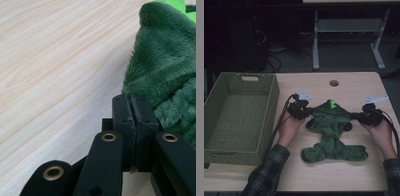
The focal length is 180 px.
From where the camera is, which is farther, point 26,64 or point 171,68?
point 26,64

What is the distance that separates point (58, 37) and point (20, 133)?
12.5 cm

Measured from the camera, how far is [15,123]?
0.167 metres

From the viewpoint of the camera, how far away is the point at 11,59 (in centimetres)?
20.9

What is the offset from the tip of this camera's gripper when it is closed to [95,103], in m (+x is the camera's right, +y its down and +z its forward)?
(-0.021, -0.002, 0.061)

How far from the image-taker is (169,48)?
0.342 ft

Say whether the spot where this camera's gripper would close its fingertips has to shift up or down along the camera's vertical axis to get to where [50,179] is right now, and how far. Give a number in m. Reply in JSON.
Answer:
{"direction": "down", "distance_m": 0.018}

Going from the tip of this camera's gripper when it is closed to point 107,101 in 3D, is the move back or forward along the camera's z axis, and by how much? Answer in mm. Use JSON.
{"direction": "forward", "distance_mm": 61}

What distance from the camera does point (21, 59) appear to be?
8.14 inches

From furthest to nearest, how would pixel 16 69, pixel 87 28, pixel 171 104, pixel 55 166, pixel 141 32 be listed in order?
1. pixel 87 28
2. pixel 16 69
3. pixel 141 32
4. pixel 171 104
5. pixel 55 166

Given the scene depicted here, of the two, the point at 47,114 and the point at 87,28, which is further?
the point at 87,28

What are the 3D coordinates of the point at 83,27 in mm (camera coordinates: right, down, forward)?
(-18, -92, 232)

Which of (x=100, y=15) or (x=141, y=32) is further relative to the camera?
(x=100, y=15)

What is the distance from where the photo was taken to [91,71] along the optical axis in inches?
7.63

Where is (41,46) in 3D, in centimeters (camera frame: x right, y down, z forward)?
(-6.7, -6.1, 21.6)

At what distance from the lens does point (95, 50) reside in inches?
8.27

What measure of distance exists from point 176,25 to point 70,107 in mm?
114

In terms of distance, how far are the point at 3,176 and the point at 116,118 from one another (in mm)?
114

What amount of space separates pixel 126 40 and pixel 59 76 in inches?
3.65

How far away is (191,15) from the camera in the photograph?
0.111 meters

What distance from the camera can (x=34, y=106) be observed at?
175mm

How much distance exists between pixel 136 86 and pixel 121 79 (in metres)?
0.077

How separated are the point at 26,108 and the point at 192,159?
15.4 cm

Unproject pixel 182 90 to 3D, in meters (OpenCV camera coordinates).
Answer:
(0.046, -0.004, 0.093)

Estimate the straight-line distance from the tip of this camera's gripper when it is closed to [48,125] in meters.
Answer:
0.084

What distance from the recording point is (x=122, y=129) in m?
0.080

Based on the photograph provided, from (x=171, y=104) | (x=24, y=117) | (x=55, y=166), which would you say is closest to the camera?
(x=55, y=166)
